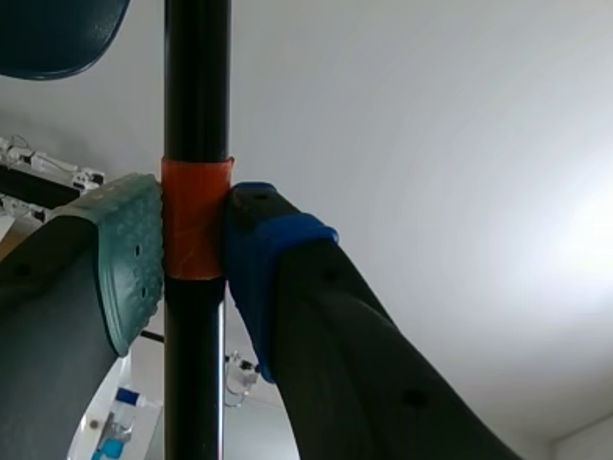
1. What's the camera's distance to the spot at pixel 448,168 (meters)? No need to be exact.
Approximately 1.58 m
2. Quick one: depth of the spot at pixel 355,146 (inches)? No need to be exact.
Approximately 61 in
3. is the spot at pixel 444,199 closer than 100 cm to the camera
No
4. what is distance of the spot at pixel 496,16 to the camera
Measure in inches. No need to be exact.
Approximately 49 in
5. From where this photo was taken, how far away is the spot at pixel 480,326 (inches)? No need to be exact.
Approximately 82 in
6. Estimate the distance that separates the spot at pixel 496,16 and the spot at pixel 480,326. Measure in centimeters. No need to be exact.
Approximately 114 cm
